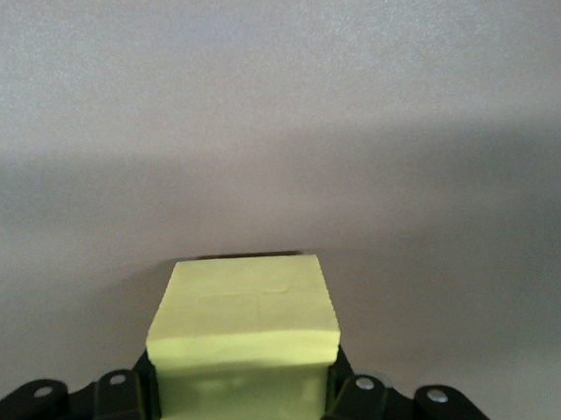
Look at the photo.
Q: Okay, the surface at (450, 51) versus the surface at (160, 344): which one's closer to the camera?
A: Comparing the surface at (450, 51) and the surface at (160, 344), the smaller distance from the camera belongs to the surface at (160, 344).
Q: Okay, the yellow block at (242, 341) versus the surface at (462, 15): which one's closer to the camera?
A: Comparing the yellow block at (242, 341) and the surface at (462, 15), the smaller distance from the camera belongs to the yellow block at (242, 341).
Q: Okay, the surface at (364, 406) versus the surface at (11, 175): which one's closer to the camera?
A: Comparing the surface at (364, 406) and the surface at (11, 175), the smaller distance from the camera belongs to the surface at (364, 406).
Q: What's the distance from my viewpoint to the surface at (149, 108)? Give it in inches.
A: Measured from the camera, the surface at (149, 108) is 6.3 in away.
Q: what is distance between the yellow block at (242, 341) and the surface at (450, 51)
Give it in inches.
A: The real-world distance between the yellow block at (242, 341) and the surface at (450, 51) is approximately 5.9 in.
